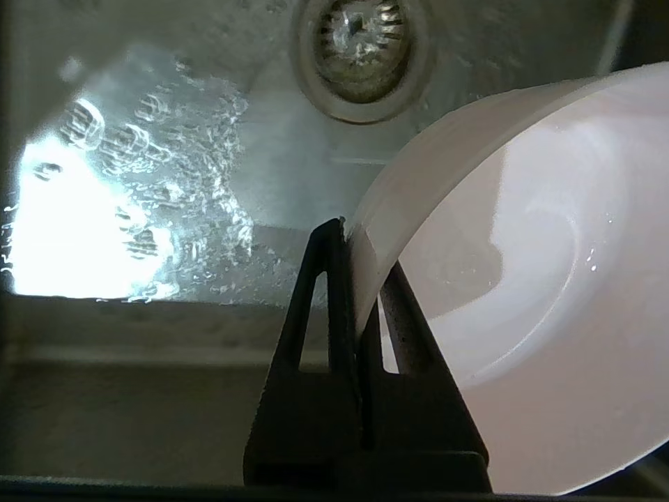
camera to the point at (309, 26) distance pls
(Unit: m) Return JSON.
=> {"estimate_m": 0.340}
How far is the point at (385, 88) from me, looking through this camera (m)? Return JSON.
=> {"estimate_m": 0.374}
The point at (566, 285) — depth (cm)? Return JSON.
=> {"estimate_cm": 17.9}
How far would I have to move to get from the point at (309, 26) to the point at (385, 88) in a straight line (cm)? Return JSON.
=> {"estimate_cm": 7.8}
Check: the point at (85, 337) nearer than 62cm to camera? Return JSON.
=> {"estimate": true}
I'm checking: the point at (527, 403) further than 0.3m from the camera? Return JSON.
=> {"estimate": false}
